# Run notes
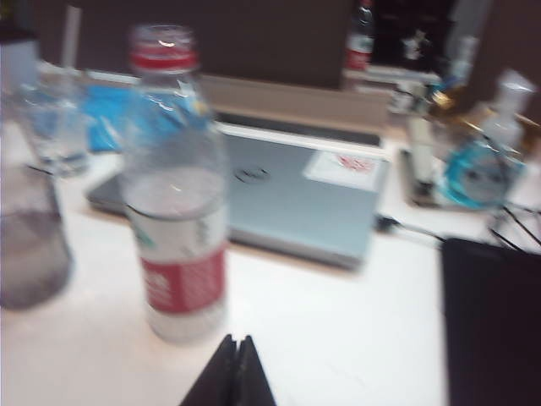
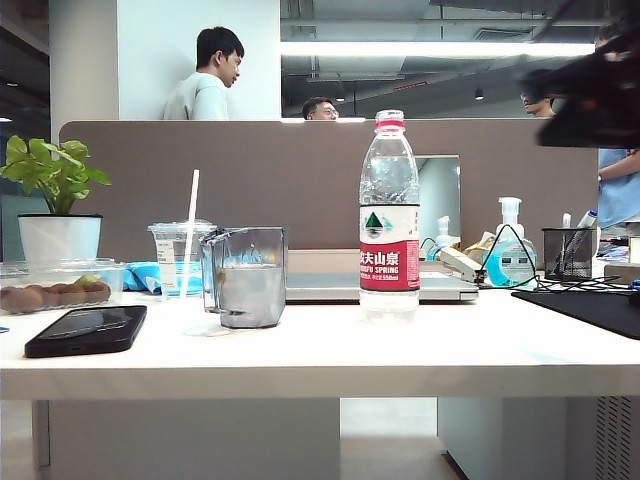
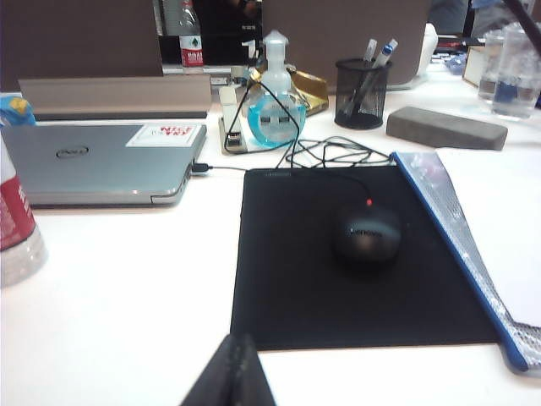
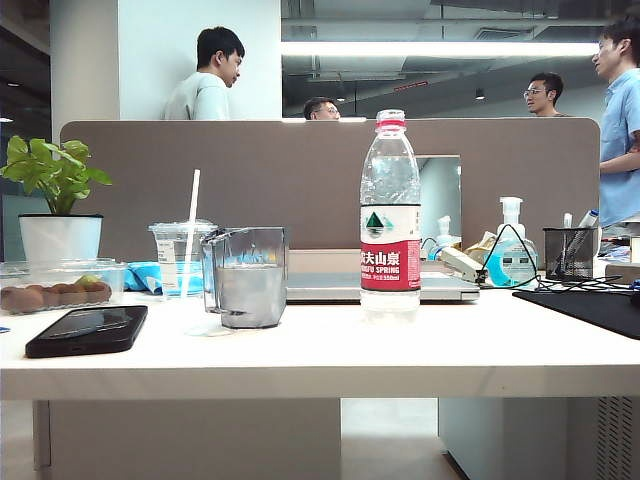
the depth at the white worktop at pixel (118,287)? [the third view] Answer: 32.3 cm
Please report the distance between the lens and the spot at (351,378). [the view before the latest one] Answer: 24.6 cm
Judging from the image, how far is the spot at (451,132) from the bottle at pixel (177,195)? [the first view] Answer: 45.9 cm
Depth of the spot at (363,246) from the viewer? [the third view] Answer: 32.3 cm
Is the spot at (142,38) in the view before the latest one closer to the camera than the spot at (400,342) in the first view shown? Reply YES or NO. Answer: NO
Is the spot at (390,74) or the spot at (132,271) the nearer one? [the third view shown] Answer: the spot at (132,271)
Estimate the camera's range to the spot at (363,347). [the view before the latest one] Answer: 26.6 cm
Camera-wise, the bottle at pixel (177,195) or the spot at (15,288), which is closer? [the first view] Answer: the bottle at pixel (177,195)
